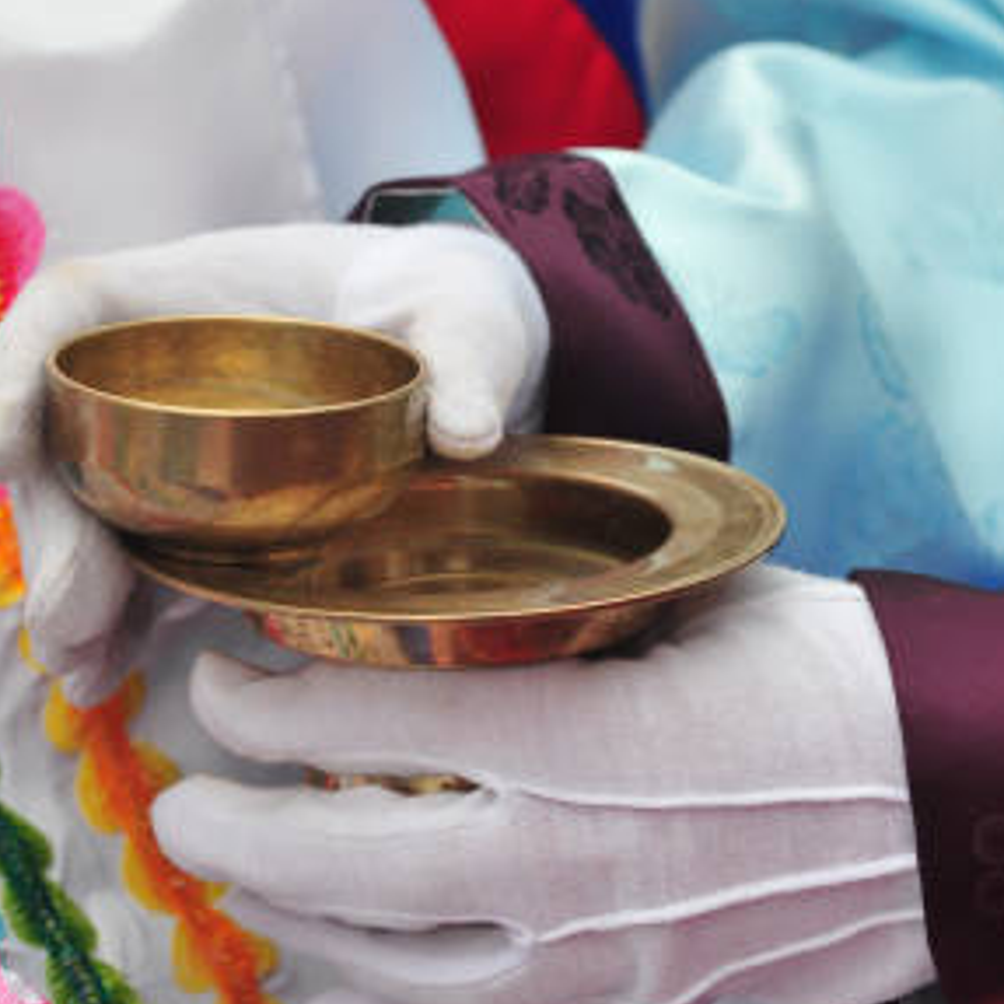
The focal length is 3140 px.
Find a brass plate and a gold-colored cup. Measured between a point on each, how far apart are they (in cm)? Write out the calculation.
Brass plate: pixel (502, 557), depth ≈ 69.5 cm
Gold-colored cup: pixel (236, 432), depth ≈ 60.5 cm
Offset across the image ≈ 6.6 cm
Depth offset = 69.5 − 60.5 = 9.0 cm
Total distance = √(offset across the image² + depth offset²) = √(6.6² + 9.0²) = 11.2 cm
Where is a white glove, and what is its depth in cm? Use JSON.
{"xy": [239, 274], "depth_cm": 73.0}
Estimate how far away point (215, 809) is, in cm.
67.5
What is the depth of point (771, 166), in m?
0.818
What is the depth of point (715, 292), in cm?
78.3
